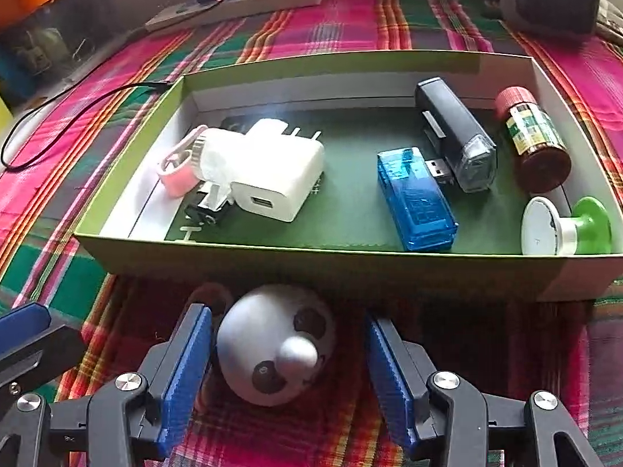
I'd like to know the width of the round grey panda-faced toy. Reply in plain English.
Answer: My estimate is 0.036 meters.
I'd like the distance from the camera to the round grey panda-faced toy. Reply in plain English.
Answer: 0.111 meters from the camera.
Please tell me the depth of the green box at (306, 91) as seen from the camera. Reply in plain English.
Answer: Roughly 0.221 meters from the viewpoint.
